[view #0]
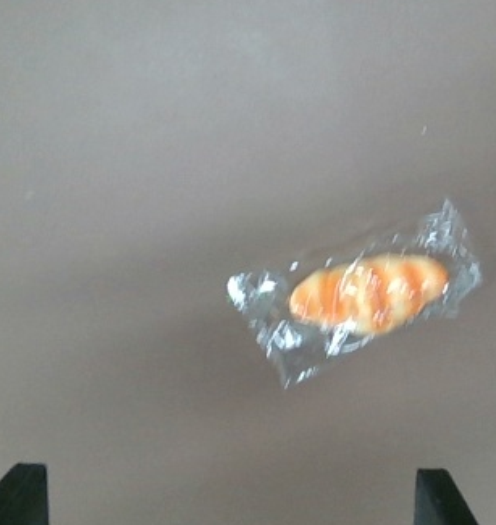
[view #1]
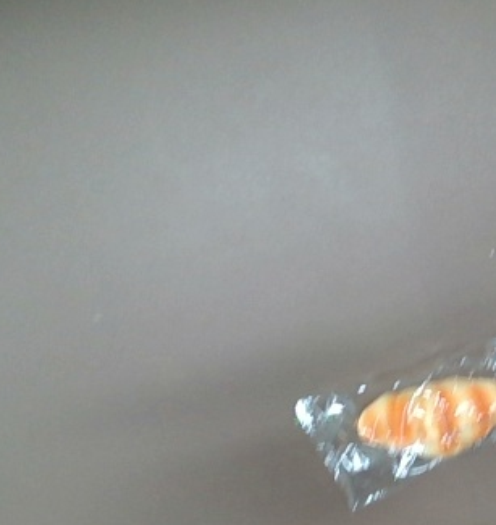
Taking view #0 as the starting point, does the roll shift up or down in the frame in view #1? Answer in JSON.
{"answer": "down"}

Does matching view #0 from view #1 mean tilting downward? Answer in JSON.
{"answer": "yes"}

